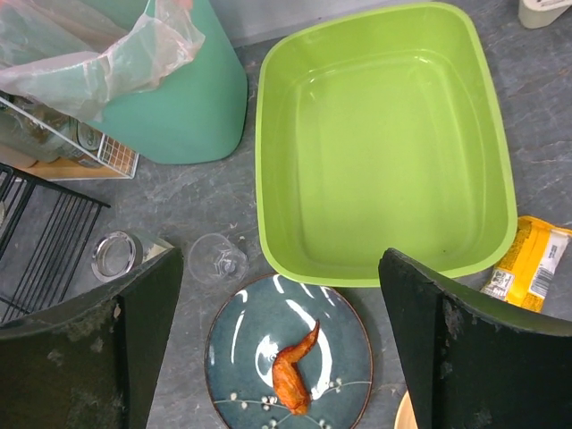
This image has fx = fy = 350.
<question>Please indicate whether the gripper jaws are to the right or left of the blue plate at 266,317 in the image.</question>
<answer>Right.</answer>
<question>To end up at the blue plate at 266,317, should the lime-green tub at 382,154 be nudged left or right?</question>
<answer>Left.</answer>
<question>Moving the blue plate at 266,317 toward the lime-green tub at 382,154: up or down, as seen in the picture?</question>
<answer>Up.</answer>
